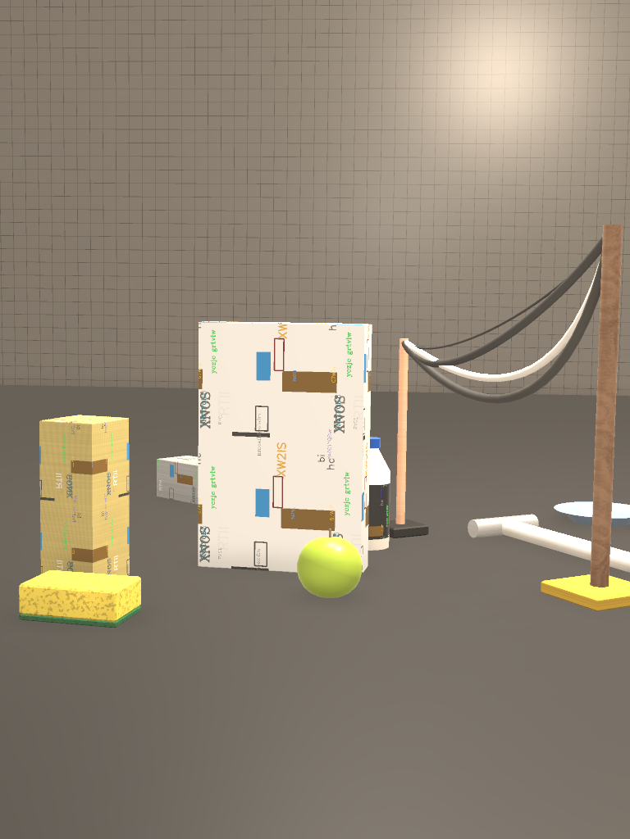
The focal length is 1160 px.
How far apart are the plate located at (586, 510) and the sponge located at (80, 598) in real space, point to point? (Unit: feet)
3.2
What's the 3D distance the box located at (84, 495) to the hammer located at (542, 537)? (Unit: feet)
2.2
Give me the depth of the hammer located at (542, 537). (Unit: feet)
5.3
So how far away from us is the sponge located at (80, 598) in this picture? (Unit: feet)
4.0
